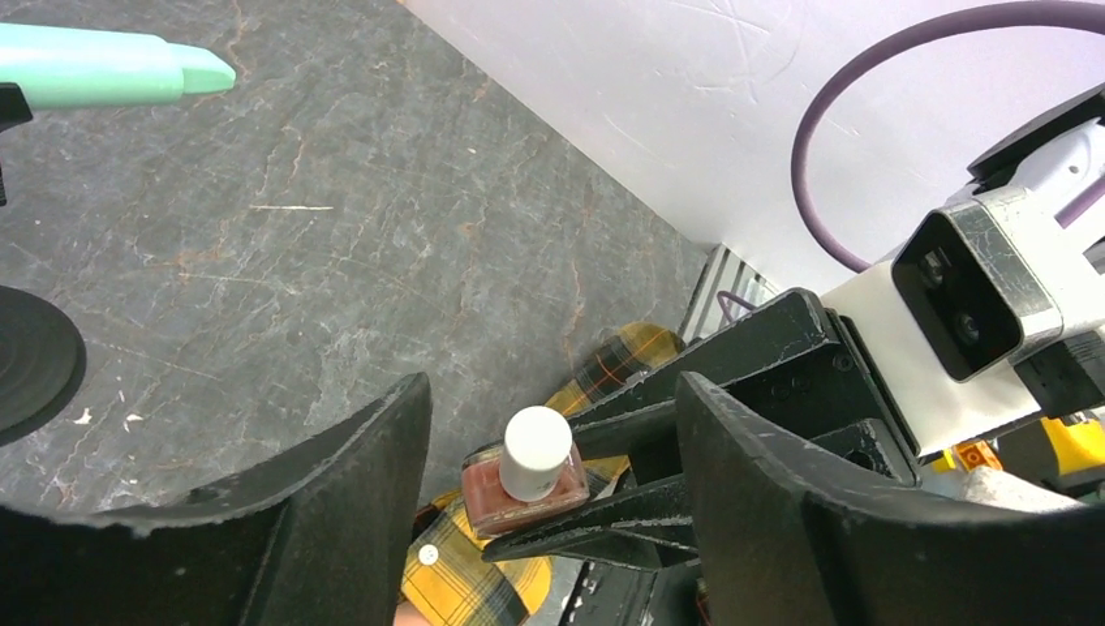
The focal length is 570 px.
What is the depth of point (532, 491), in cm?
14.5
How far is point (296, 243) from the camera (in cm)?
49.1
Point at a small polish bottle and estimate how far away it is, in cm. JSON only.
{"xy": [523, 476], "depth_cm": 13.6}
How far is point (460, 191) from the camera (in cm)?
62.4
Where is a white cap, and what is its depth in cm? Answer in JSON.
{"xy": [538, 431], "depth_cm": 13.1}
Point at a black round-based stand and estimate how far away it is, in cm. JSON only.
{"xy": [39, 335], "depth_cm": 35.1}
